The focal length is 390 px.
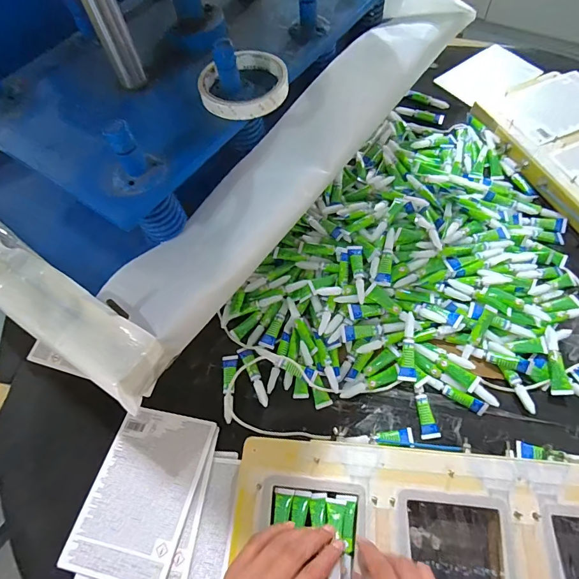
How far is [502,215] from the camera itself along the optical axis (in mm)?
567

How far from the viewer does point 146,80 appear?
1.411ft

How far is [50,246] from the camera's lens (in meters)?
0.40

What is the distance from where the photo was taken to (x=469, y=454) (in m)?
0.41

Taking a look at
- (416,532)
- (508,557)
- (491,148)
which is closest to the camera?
(508,557)

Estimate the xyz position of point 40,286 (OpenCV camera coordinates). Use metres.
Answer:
(-0.246, -0.003, 0.391)

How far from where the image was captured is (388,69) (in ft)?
1.62

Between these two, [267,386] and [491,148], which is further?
[491,148]

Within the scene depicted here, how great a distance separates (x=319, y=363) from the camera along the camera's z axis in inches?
19.07

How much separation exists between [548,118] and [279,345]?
1.806 feet

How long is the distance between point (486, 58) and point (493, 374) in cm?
61.1

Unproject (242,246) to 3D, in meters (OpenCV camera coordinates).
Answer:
(-0.049, -0.045, 0.409)

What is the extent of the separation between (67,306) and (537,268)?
556mm

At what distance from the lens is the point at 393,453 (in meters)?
0.42

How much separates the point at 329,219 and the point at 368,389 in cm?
24.6

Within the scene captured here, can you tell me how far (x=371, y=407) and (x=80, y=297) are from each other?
1.108 ft

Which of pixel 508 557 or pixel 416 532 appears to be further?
pixel 416 532

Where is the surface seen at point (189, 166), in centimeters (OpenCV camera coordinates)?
(-9.4, -11.6, 37.4)

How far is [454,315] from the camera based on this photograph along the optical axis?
0.48 meters

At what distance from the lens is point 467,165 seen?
0.62 meters

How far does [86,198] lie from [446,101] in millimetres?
642

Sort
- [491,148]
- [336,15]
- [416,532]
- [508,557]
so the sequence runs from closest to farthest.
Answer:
[508,557]
[416,532]
[336,15]
[491,148]

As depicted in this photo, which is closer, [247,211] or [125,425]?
[247,211]
